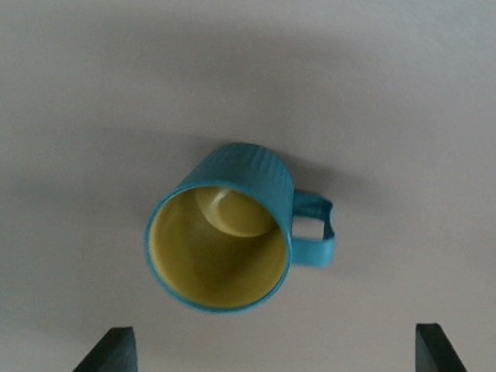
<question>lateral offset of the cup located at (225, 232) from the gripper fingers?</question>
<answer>left: 49 millimeters</answer>
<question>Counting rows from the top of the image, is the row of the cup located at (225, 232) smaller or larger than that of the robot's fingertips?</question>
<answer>smaller</answer>
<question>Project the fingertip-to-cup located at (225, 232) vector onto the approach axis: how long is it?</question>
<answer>194 millimeters</answer>
